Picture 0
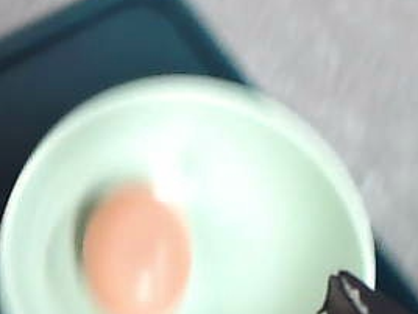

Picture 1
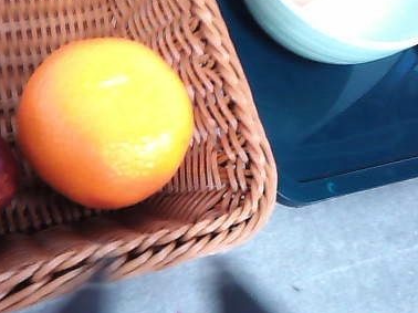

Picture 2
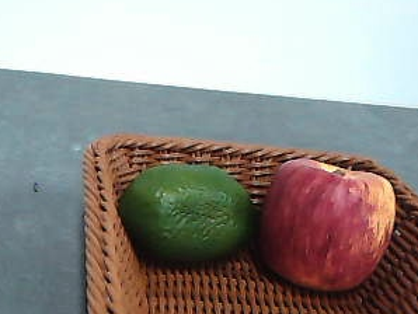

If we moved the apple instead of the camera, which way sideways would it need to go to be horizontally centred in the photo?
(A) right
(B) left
(B) left
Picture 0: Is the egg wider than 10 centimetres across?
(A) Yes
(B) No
(B) No
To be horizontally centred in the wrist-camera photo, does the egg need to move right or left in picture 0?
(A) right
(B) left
(A) right
